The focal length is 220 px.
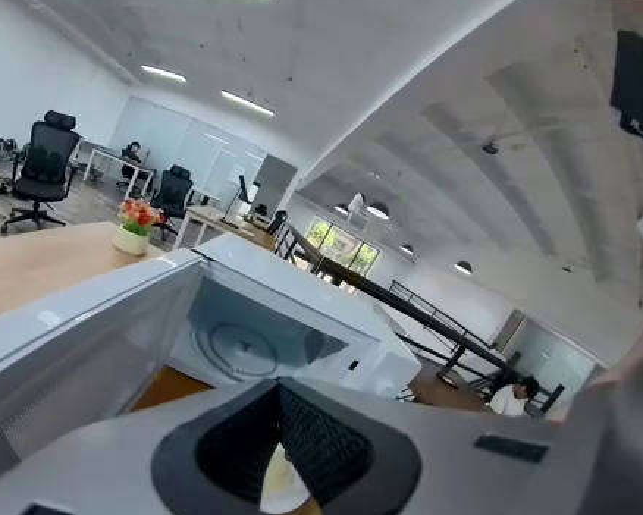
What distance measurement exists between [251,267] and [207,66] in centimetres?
564.0

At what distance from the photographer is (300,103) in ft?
13.610

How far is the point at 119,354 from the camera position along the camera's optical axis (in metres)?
0.151

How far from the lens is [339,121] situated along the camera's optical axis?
4253 millimetres

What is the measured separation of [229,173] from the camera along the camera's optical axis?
184.13 inches

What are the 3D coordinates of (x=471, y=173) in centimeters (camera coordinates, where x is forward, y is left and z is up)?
(362.0, -270.3, 146.2)

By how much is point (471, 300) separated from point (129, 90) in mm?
10339

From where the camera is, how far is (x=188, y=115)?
13.259ft

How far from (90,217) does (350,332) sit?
3.405 meters

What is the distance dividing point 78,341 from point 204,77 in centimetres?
619.3

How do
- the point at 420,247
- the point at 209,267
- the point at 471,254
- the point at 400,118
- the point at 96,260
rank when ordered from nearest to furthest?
the point at 209,267, the point at 96,260, the point at 400,118, the point at 471,254, the point at 420,247

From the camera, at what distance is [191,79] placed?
3.789 meters

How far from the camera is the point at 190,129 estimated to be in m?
4.161

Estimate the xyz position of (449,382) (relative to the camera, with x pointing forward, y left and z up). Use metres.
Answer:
(1.323, -0.893, -0.811)

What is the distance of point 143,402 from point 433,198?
19.610 feet

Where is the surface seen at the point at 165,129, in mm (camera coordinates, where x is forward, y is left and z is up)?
(3942, 3469, 3079)

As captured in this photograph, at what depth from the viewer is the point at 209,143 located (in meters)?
4.382

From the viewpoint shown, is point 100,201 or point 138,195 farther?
point 138,195

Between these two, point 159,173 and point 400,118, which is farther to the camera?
point 159,173

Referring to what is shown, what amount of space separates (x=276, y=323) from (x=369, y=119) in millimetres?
1810

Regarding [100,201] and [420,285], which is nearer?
[100,201]

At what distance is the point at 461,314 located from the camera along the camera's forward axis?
5810 mm

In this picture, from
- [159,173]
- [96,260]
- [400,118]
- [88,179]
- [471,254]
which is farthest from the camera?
[471,254]
